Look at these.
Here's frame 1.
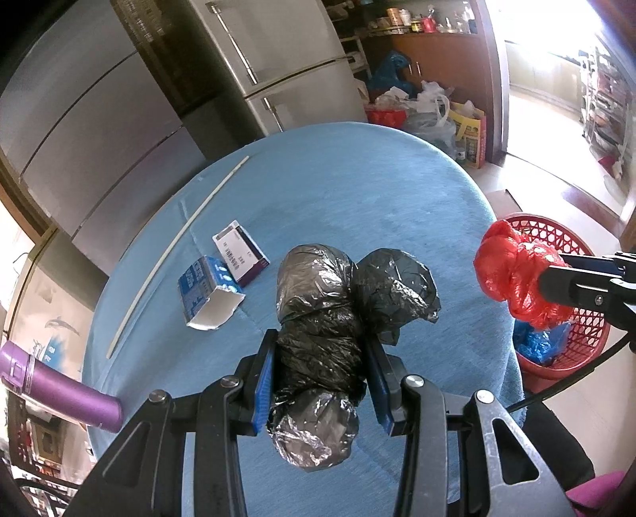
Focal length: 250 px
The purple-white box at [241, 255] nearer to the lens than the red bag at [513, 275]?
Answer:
No.
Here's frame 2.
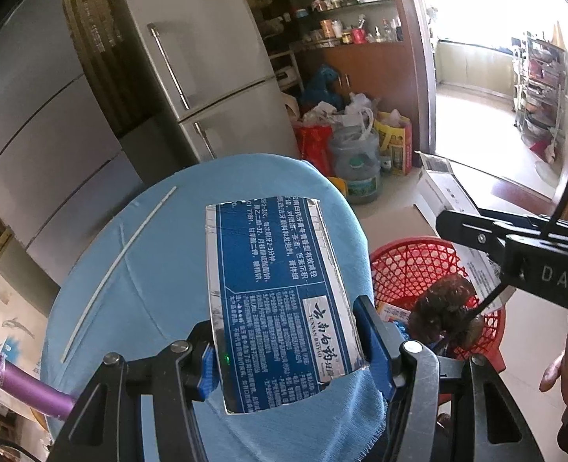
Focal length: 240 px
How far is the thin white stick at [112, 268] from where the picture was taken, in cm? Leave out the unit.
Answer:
45.7
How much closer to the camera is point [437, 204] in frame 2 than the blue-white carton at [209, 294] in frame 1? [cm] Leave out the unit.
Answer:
11.1
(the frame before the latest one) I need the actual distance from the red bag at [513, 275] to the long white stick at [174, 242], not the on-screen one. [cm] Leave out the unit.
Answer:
51.6
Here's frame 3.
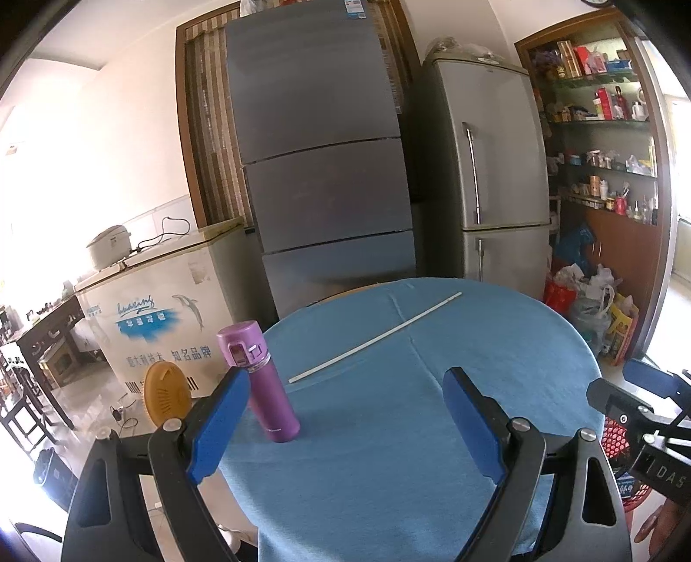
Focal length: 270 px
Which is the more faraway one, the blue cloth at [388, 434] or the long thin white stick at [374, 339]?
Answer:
long thin white stick
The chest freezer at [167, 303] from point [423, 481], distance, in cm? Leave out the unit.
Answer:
121.7
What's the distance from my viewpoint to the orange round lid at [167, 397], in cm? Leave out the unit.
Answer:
87.9
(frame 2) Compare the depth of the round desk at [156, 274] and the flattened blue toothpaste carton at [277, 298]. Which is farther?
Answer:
round desk
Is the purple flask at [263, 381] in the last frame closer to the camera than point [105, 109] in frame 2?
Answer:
Yes.
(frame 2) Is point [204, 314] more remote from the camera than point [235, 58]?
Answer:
No.
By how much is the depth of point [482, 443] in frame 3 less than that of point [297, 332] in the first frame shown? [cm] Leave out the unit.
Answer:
3.3
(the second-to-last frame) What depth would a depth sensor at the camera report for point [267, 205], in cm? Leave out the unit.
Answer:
11.2
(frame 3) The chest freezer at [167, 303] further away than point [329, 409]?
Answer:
Yes.
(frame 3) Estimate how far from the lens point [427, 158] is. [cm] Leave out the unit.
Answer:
127.6
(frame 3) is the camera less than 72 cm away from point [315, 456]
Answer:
Yes.
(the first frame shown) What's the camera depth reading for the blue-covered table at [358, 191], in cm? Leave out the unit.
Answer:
32.1
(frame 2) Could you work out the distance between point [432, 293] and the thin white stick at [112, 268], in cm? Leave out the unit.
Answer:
64.2
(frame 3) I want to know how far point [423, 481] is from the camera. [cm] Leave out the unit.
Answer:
28.1
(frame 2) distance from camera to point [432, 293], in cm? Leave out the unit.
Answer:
30.4
